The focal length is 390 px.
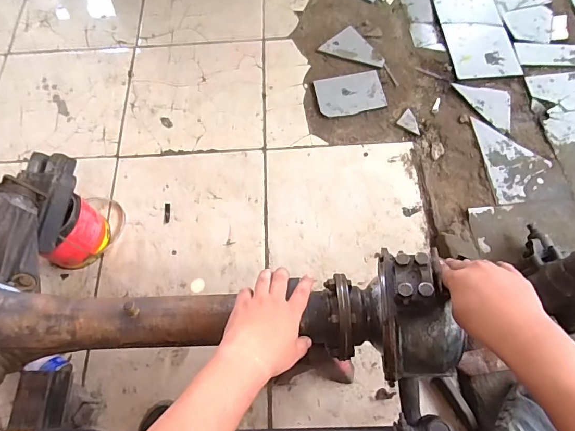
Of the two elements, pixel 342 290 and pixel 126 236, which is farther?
pixel 126 236

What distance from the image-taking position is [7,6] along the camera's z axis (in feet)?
3.909

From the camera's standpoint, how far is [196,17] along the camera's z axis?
117.5 cm

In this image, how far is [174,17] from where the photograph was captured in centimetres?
118.0

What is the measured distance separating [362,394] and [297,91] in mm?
779

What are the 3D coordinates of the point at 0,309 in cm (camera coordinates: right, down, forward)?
(-39.7, 13.0, 55.4)

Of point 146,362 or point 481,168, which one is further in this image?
point 481,168

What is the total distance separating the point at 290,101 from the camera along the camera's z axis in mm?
1076

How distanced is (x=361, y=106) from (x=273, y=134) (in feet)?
0.818

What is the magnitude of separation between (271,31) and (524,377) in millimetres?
1088

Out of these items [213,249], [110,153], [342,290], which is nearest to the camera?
[342,290]

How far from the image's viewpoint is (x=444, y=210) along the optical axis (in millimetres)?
939

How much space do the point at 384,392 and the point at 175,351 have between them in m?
0.452

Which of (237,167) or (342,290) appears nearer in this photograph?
(342,290)

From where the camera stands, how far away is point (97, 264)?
94.3cm

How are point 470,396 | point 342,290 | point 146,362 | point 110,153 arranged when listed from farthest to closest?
point 110,153
point 146,362
point 470,396
point 342,290

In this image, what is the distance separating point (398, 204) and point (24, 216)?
0.780 meters

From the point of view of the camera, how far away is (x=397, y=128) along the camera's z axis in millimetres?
1032

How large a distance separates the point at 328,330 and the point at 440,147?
0.665 metres

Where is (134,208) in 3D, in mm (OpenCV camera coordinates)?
(-382, -18, 992)

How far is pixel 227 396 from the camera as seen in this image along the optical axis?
379 mm

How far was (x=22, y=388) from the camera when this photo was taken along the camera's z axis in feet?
2.299

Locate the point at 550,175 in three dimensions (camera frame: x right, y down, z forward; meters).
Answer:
(0.647, -0.099, 0.935)
